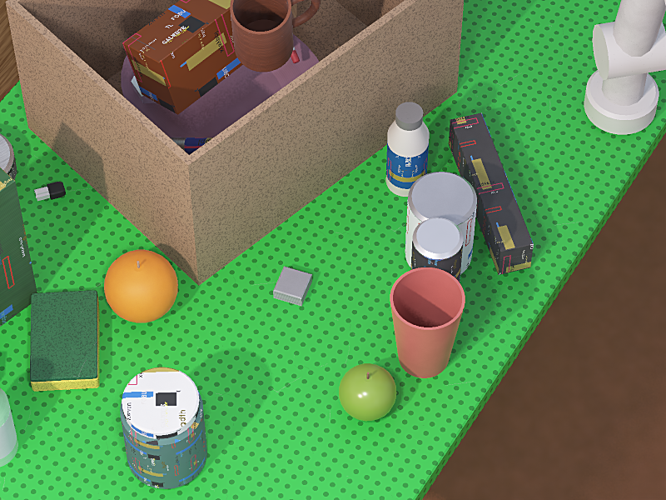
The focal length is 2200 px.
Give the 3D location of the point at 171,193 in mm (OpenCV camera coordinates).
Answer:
(-171, -59, 2316)

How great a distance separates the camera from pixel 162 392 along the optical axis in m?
2.20

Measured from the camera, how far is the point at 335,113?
2.39 meters

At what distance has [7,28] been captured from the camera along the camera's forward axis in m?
3.08

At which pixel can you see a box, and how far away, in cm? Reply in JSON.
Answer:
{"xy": [183, 52], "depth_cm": 237.2}

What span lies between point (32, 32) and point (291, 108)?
292 mm

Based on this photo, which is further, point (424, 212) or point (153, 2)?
point (153, 2)

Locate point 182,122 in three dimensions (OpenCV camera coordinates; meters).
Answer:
(-0.169, -0.143, 2.472)

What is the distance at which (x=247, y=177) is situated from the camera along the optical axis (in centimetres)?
233.8

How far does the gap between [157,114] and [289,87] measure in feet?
0.76

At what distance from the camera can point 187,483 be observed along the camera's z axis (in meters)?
2.27

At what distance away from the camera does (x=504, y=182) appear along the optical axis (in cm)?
243.7

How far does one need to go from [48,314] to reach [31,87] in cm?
26.8

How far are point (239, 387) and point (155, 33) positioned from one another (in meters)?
0.40

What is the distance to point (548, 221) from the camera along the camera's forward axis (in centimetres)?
246.4

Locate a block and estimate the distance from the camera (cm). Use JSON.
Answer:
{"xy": [292, 286], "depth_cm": 239.4}

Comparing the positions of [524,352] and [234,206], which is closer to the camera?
[234,206]

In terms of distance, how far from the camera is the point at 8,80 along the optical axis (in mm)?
3149

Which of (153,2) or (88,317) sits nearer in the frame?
(88,317)
